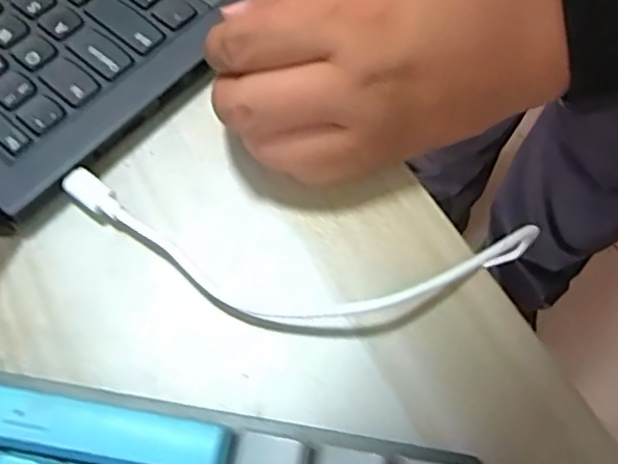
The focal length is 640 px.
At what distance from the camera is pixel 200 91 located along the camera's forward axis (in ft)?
0.901

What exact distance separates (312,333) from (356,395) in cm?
2.7

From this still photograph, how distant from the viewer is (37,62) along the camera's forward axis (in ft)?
0.872

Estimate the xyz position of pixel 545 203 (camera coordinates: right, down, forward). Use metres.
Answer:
(0.264, -0.032, 0.710)

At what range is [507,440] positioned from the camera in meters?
0.215

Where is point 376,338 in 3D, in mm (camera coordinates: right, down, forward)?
(24, 38, 229)

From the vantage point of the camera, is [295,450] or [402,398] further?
[402,398]

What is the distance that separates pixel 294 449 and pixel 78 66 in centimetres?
18.1

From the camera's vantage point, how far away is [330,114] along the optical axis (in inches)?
8.58

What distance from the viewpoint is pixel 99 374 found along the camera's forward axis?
0.224 meters

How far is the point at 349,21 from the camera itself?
207 mm

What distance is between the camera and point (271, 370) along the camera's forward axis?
0.223 metres

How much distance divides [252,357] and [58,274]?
82 millimetres

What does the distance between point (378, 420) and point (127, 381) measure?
0.088m

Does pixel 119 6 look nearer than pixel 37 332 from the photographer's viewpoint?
No

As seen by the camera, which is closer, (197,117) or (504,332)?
(504,332)

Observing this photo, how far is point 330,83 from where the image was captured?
214 millimetres

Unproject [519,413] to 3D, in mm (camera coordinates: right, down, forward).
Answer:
(73, 63, 220)

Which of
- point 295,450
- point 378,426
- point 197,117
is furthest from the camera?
point 197,117

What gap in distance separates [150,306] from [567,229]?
59.4 centimetres

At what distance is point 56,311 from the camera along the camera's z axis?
23.6cm

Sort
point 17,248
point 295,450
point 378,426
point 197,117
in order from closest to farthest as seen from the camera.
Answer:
point 295,450
point 378,426
point 17,248
point 197,117

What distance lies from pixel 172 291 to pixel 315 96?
90mm
